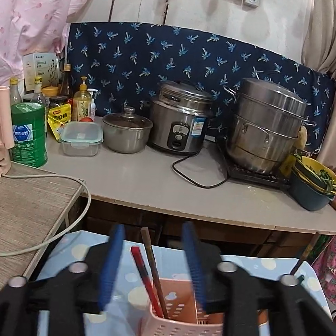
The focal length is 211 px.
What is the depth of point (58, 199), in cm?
45.2
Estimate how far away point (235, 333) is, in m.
0.043
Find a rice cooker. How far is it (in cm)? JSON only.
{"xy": [179, 121], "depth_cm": 73.5}
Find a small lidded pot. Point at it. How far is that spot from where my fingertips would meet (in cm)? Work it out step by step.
Where the fingertips would meet: at (151, 226), depth ≈ 13.1 cm
Small lidded pot: at (125, 131), depth ≈ 71.8 cm
Ahead = object depth - fingertip depth = 71.8 - 13.1 = 58.7 cm
Right of the fingertips ≈ -9.2 cm
Down from the fingertips ≈ -17.6 cm
Distance = sqrt(ahead^2 + right^2 + down^2) = sqrt(58.7^2 + (-9.2)^2 + (-17.6)^2) = 62.0 cm
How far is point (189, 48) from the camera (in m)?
0.835
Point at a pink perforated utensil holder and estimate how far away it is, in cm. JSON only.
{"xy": [181, 328], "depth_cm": 20.2}
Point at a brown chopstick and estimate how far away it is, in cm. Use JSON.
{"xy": [151, 265], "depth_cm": 21.6}
